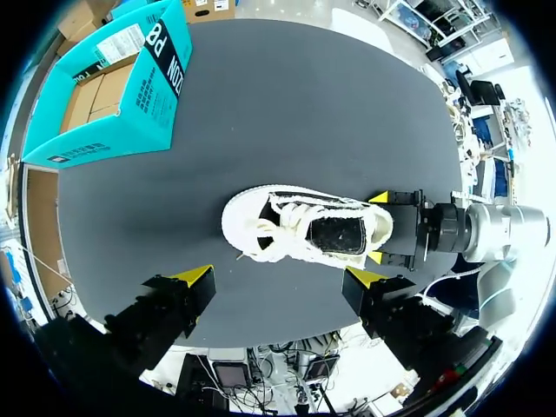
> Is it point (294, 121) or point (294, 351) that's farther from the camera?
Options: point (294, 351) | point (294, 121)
point (294, 351)
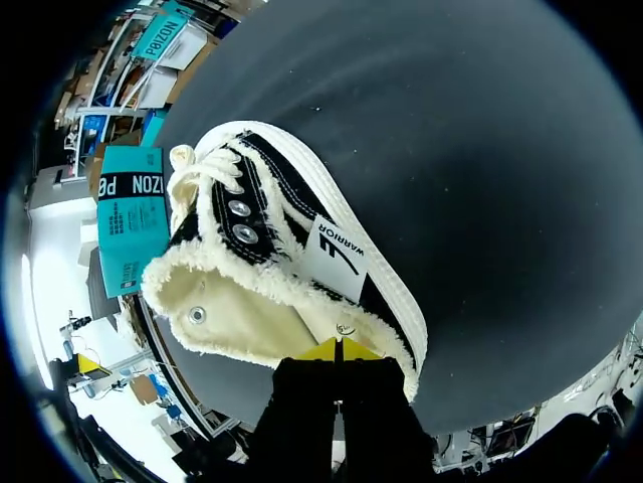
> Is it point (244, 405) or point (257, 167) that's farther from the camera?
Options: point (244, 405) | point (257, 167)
point (244, 405)
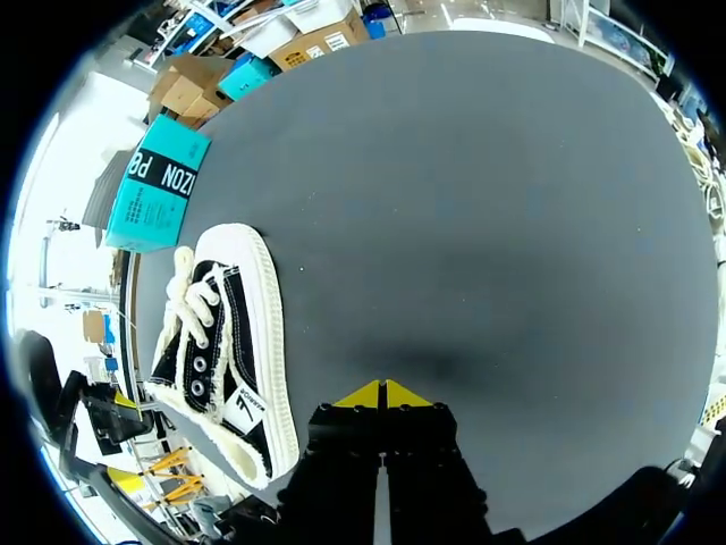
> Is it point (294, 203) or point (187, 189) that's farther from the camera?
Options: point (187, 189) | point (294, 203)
point (187, 189)
